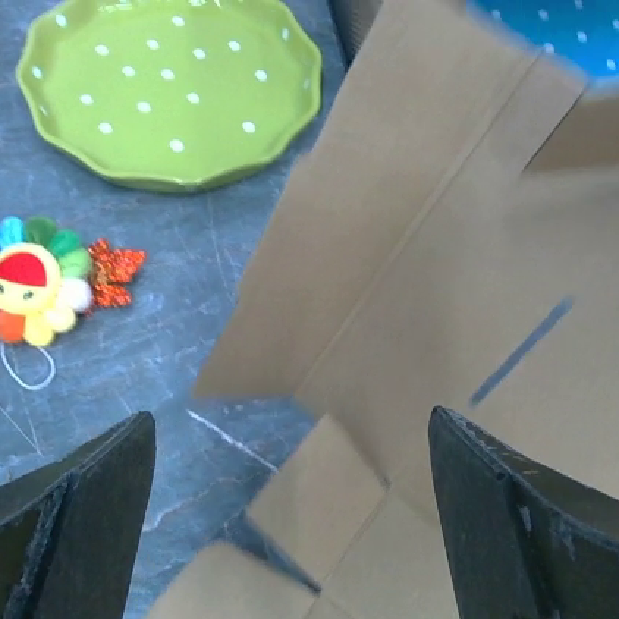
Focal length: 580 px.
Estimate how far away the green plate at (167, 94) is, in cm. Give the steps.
Actual span ≈ 18.3 cm
Opposite edges: (24, 95), (319, 95)
Span in pixels = 319 - 24 = 295 px
Distance from the camera = focal length · actual span / span in pixels = 580 · 18.3 / 295 = 36.0 cm
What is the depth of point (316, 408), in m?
0.293
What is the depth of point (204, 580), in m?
0.259
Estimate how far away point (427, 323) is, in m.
0.243
